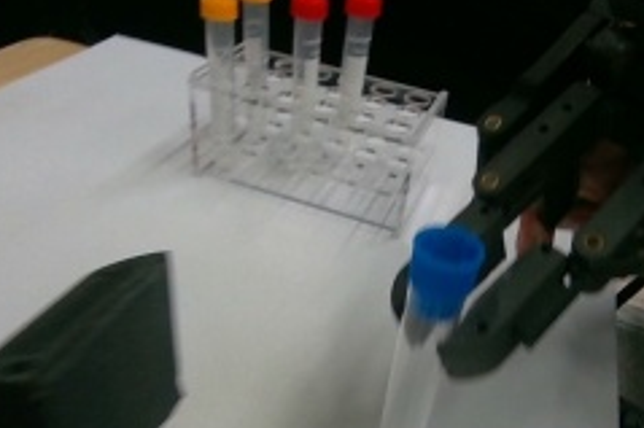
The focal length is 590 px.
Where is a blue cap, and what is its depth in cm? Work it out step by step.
Position in the image: (445, 262)
Opposite edges: (447, 227), (447, 318)
Size in the image = 318 - 227 = 91 px
Real size ≈ 2.2 cm
Depth = focal length * real size / size in the image = 590 * 2.2 / 91 = 14.3 cm
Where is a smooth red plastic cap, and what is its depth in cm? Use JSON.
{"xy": [308, 1], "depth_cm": 34.9}
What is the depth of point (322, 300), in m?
0.332
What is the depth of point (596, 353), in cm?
32.7
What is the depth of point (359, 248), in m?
0.373
